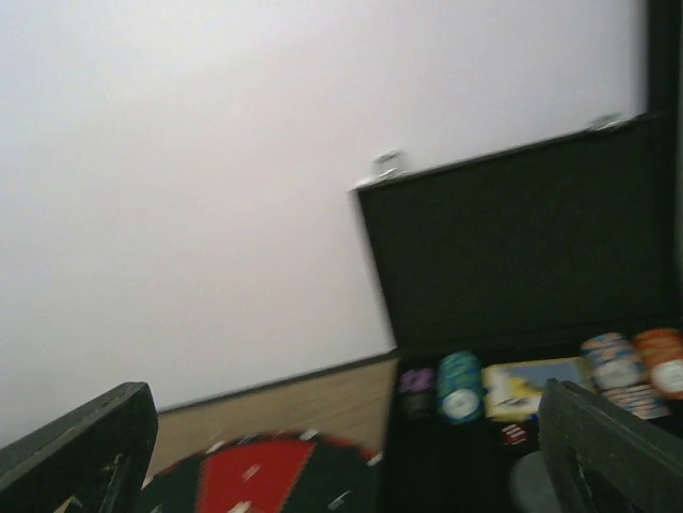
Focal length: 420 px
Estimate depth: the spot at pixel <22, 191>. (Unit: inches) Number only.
19
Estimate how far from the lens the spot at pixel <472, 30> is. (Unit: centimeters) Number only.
41
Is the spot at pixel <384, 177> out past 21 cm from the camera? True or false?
true
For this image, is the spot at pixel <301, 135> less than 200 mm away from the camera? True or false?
false
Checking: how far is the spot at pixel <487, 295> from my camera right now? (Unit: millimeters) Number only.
454
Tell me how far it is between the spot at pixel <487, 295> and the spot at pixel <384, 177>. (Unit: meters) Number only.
0.17
